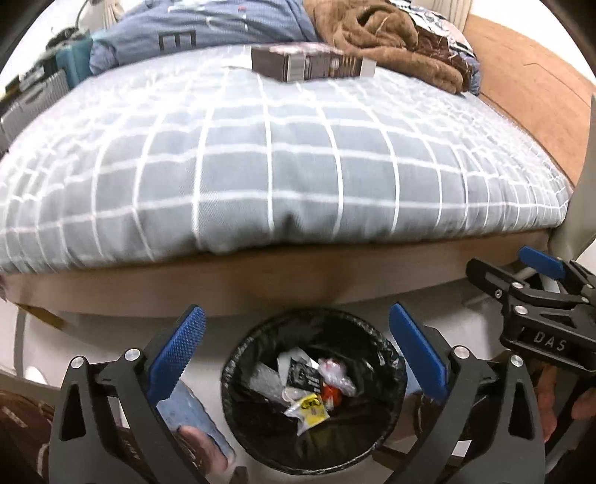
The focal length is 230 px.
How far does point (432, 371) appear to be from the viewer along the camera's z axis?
6.4 centimetres

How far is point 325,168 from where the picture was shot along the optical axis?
15.3 cm

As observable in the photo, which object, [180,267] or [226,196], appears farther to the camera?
[180,267]

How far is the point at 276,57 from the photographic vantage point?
0.740 ft

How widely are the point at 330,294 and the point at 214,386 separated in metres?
0.403

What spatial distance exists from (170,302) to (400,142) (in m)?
0.325

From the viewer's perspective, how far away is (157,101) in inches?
7.33

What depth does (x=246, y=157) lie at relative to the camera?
146 millimetres

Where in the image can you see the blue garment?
(209, 33)

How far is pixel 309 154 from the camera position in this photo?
6.04 inches

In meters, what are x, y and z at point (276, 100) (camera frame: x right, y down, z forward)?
(-0.019, -0.140, 0.190)

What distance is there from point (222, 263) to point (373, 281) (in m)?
0.207

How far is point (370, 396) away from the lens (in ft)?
1.087

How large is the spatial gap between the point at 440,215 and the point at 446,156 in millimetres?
66

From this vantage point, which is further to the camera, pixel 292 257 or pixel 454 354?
pixel 292 257

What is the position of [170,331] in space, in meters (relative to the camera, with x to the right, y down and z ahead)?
(-0.055, 0.038, 0.084)

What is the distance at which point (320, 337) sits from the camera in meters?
0.403

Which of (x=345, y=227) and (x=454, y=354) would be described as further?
(x=345, y=227)
